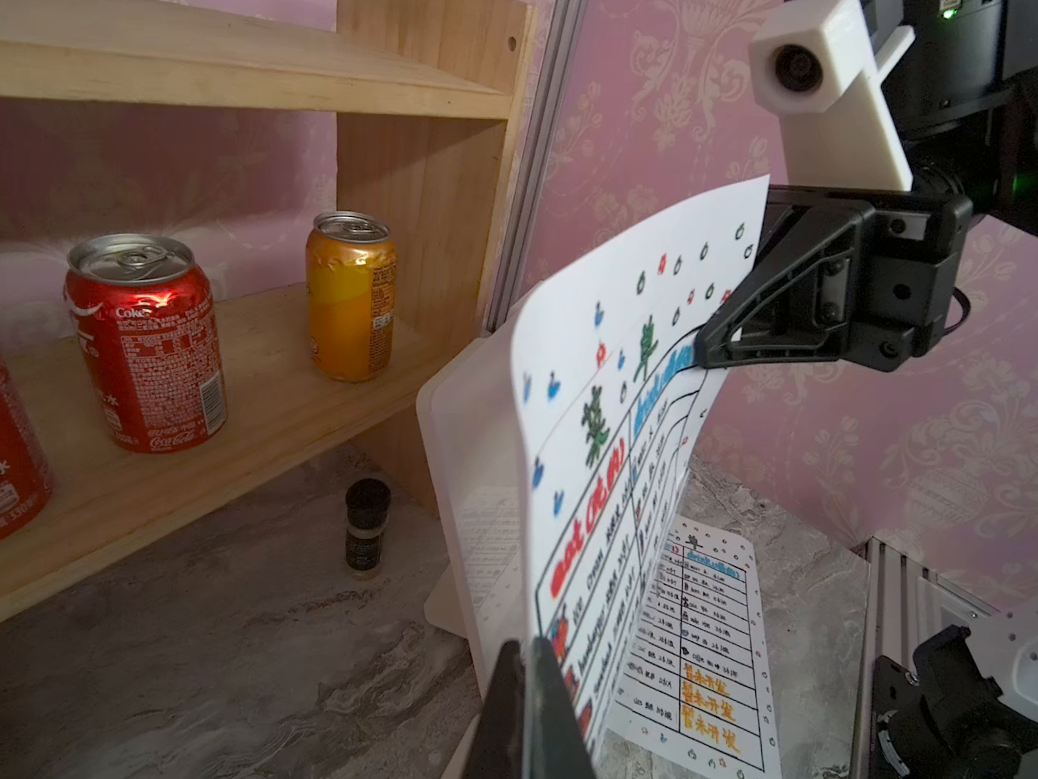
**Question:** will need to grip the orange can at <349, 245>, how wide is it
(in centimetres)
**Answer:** about 6.1 centimetres

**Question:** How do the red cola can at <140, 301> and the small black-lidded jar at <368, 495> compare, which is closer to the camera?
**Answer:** the red cola can

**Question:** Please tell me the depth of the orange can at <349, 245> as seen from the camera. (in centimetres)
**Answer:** about 33.5 centimetres

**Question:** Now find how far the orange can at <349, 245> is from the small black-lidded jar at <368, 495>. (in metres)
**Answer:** about 0.226 metres

